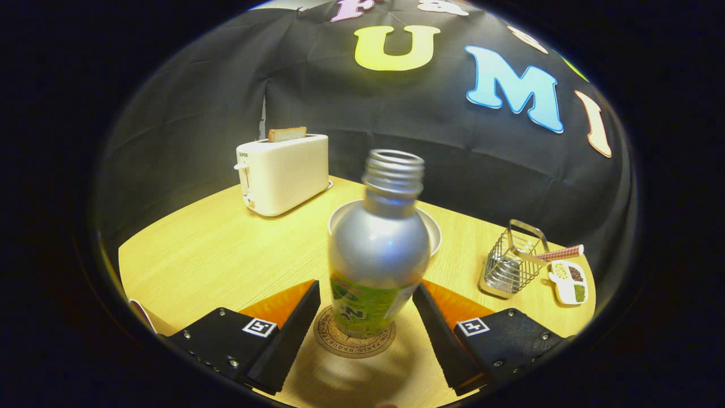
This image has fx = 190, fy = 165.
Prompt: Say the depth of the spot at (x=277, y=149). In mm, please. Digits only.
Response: 311

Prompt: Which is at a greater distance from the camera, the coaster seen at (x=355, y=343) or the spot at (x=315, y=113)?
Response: spot at (x=315, y=113)

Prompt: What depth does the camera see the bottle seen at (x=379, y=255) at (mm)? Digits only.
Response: 81

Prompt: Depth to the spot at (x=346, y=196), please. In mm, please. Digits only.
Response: 479

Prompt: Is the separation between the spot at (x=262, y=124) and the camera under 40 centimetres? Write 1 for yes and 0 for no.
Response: 0

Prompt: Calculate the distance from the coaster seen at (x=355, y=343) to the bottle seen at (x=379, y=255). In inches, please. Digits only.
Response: 5.8

